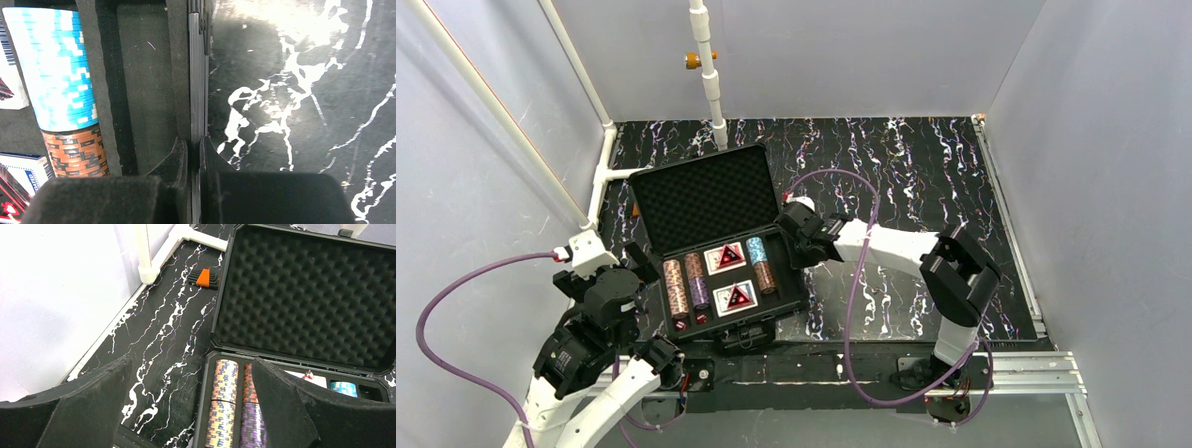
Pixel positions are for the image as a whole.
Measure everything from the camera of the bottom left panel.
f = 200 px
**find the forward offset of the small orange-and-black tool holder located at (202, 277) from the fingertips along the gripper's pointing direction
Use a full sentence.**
Counting only the direction the gripper points, the small orange-and-black tool holder located at (202, 277) is ahead of the jaw tips by 343 millimetres.

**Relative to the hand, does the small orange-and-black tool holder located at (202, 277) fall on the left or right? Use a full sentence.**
To bring the tool in line with the small orange-and-black tool holder located at (202, 277), nudge it right.

